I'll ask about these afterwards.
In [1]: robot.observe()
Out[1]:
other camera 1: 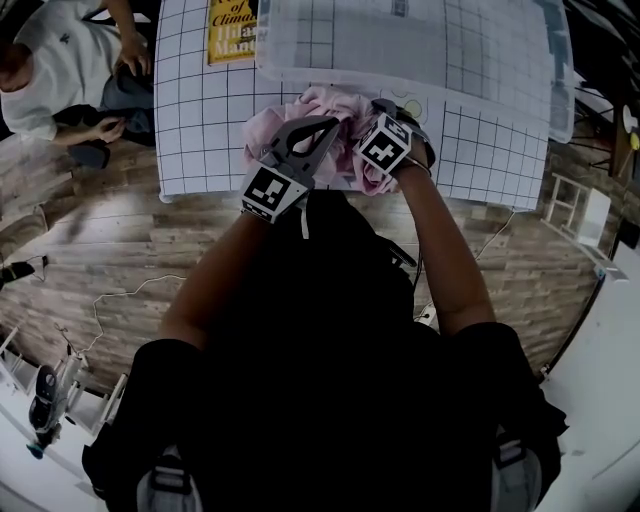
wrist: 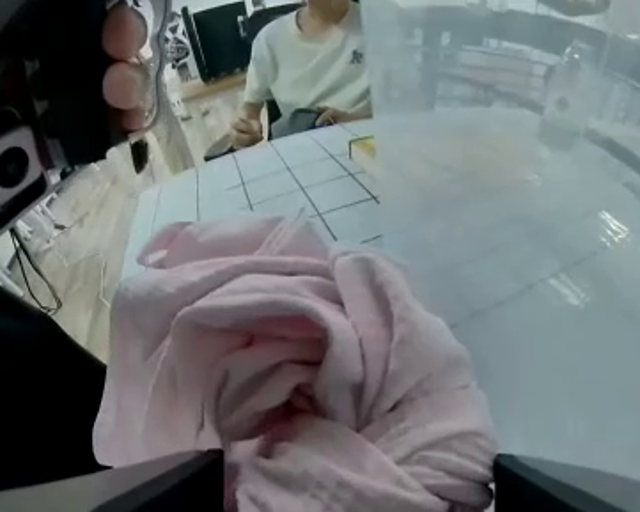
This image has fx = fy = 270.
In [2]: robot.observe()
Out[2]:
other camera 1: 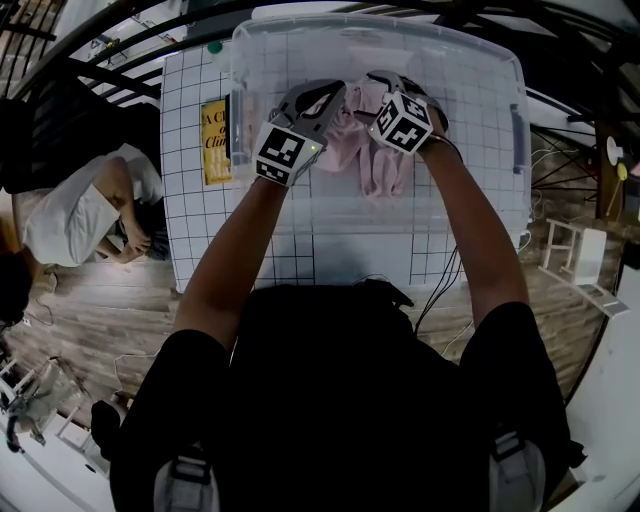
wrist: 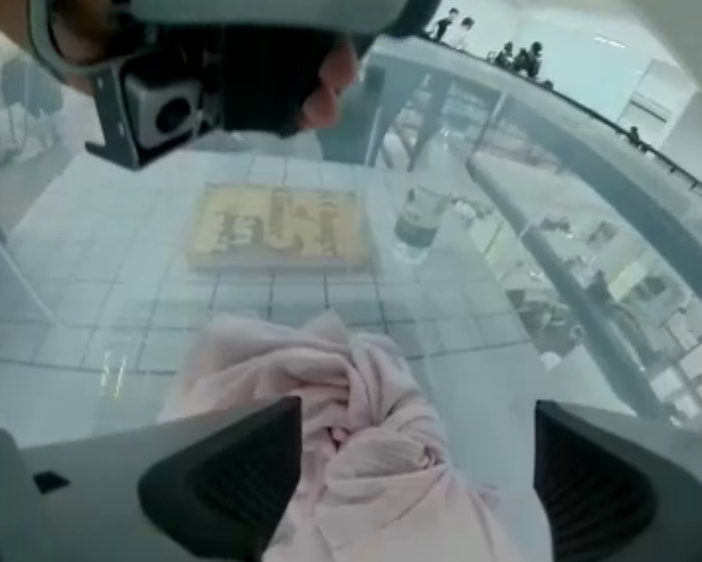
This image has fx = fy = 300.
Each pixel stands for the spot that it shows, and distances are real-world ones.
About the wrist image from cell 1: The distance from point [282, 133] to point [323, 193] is 32.9 cm.
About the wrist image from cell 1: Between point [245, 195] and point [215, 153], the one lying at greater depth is point [215, 153].
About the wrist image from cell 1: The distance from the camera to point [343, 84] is 74.4 cm.
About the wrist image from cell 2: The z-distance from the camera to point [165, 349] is 30.8 cm.
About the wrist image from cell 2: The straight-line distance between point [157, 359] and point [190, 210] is 24.3 cm.
